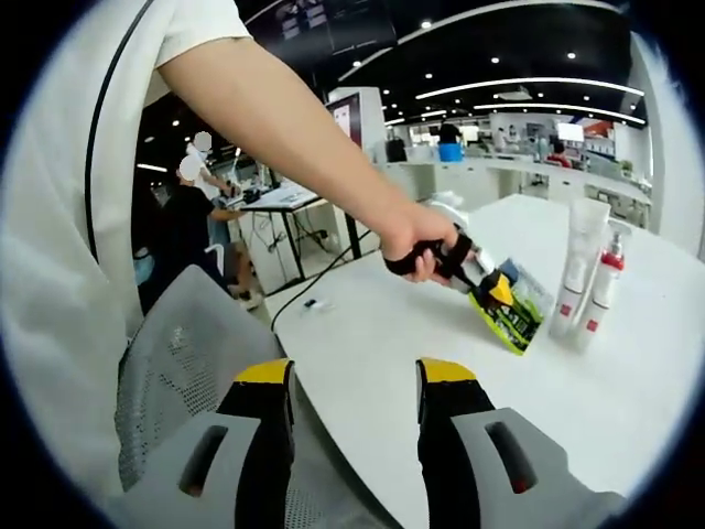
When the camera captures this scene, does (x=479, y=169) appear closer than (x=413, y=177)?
Yes

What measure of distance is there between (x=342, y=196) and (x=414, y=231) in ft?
0.299

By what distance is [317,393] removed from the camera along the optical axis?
24.5 cm

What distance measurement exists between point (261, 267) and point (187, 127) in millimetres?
3741

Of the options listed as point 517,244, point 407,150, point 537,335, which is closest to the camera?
point 537,335

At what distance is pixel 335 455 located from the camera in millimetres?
171

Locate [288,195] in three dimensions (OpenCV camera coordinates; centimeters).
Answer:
(-16.7, -16.4, 55.6)

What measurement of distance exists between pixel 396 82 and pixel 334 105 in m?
4.834

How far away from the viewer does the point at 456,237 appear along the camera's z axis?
0.857ft

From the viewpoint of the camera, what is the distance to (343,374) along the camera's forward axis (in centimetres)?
26.9

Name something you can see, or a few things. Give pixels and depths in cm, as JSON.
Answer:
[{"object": "sachet", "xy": [513, 313], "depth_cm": 26.0}]

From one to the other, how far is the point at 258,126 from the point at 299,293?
1.146 feet

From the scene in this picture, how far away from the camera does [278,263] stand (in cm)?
183.8

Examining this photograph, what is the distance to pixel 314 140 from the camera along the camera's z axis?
0.596 feet

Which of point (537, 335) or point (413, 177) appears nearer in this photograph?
point (537, 335)

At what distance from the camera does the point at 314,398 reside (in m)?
0.239

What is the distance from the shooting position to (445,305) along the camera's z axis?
1.157ft

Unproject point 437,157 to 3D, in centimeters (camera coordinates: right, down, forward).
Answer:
(117.6, -146.5, 292.0)
